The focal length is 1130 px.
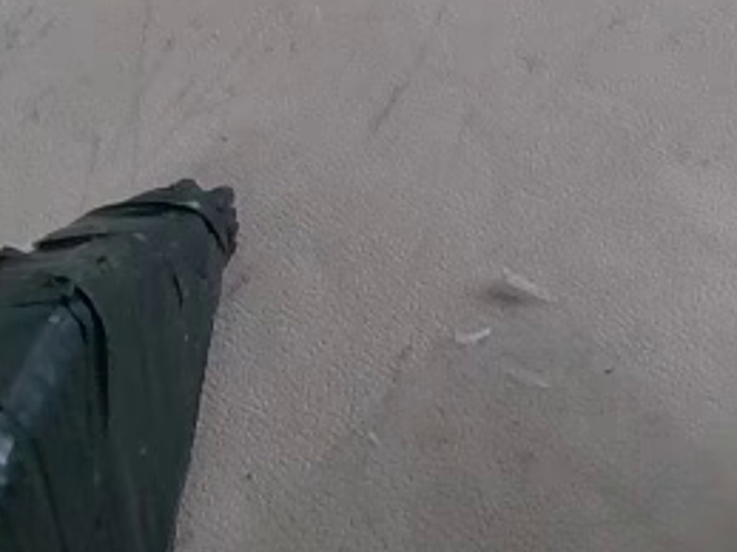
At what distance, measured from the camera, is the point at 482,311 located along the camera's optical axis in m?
0.10

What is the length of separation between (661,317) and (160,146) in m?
0.05

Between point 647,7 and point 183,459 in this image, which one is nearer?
point 183,459

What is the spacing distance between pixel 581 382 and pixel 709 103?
0.03 m

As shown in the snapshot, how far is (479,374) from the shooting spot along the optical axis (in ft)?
0.33

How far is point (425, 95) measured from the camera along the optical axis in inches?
4.54

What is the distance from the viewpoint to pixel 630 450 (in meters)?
0.10

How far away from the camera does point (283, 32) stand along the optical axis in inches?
4.72

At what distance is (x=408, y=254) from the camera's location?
10.7 cm

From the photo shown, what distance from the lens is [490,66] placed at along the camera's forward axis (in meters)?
0.12

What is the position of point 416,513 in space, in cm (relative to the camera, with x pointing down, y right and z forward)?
(1.9, 0.4, 9.4)

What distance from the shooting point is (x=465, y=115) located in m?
0.11

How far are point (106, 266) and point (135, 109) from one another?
1.66 inches

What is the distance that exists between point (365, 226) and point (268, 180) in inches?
0.44

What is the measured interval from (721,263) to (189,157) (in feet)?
0.17

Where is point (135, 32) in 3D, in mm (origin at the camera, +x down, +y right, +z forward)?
(-26, -25, 121)

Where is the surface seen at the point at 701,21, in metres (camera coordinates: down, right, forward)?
(-0.027, 0.036, 0.116)

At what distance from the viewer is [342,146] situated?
0.371 feet

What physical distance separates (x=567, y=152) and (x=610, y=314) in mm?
18
